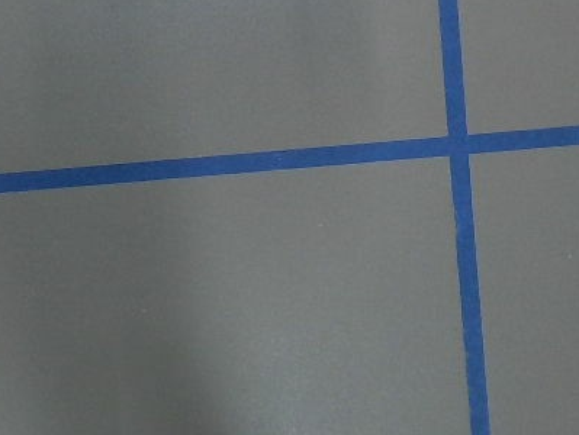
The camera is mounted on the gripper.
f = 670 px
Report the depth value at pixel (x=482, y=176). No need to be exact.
356 mm.

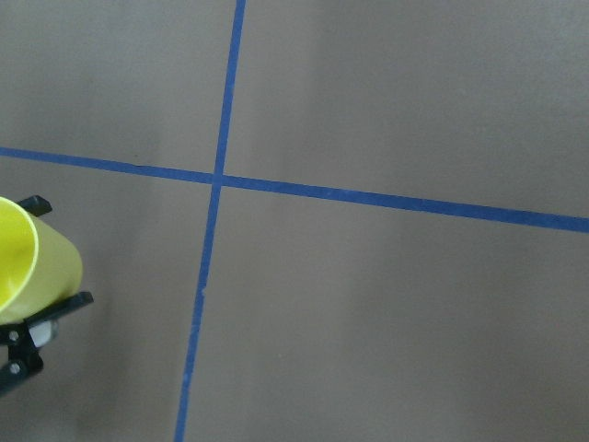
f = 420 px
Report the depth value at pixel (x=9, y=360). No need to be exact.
283 mm.

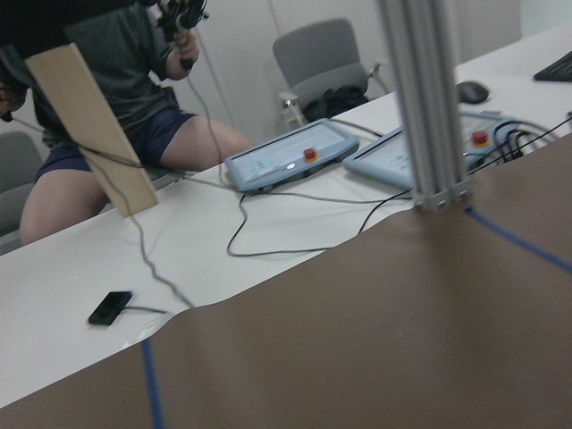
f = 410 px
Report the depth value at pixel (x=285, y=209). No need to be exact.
821 mm.

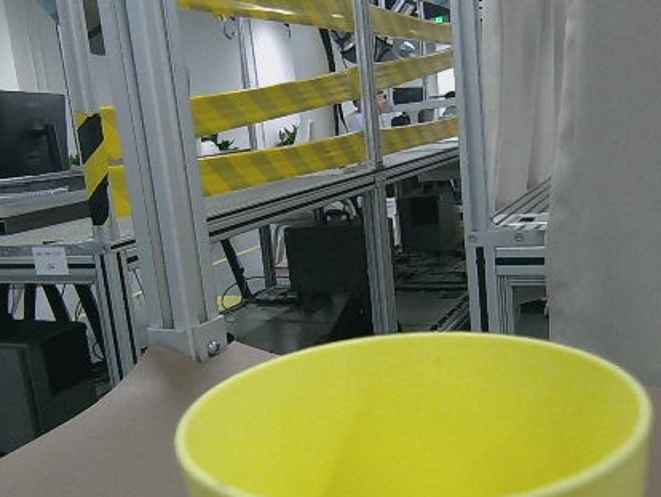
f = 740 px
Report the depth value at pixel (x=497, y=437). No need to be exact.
159 mm.

